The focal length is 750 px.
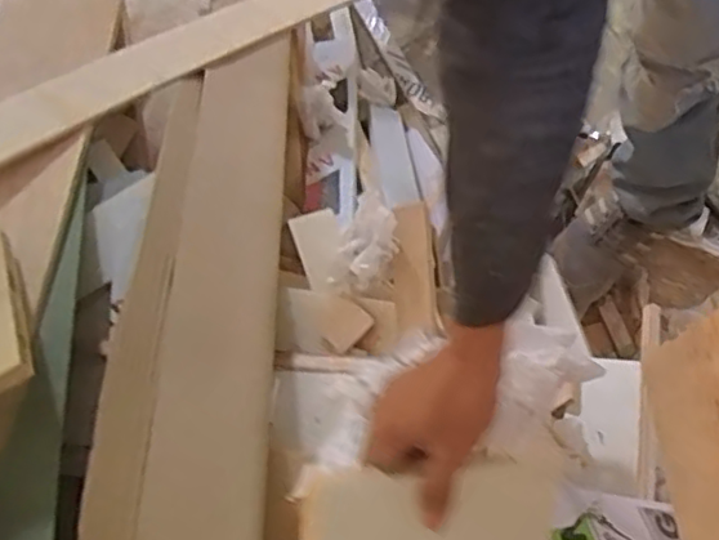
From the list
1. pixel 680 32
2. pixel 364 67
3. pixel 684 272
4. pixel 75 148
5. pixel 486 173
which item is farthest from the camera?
pixel 364 67

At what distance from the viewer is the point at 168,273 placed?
0.82 metres

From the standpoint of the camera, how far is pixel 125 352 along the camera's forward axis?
758 mm

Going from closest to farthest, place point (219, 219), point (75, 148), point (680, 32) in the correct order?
point (680, 32) < point (219, 219) < point (75, 148)

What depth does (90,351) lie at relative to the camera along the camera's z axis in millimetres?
855

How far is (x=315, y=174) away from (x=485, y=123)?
0.71m

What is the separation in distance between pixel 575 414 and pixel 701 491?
0.26 meters

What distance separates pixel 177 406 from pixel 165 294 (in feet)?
0.41

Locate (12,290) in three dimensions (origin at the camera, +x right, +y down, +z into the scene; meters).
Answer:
(-0.323, 0.025, 0.787)

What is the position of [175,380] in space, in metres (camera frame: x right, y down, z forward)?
(-0.172, 0.110, 0.758)

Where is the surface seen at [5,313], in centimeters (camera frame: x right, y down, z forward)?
(-31.8, 4.5, 76.0)

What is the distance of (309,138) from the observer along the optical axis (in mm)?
1158

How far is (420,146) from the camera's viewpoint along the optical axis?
1.22m

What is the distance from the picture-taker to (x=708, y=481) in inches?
20.34

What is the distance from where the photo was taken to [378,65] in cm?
135.3

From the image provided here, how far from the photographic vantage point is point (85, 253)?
92.9 cm

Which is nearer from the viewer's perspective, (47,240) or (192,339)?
(192,339)

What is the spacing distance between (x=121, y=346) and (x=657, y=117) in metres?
0.61

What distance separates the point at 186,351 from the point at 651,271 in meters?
0.70

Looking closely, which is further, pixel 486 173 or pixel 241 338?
pixel 241 338

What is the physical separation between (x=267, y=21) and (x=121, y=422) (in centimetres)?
70.9

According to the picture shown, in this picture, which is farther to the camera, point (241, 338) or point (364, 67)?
point (364, 67)

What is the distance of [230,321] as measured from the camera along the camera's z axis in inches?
32.49
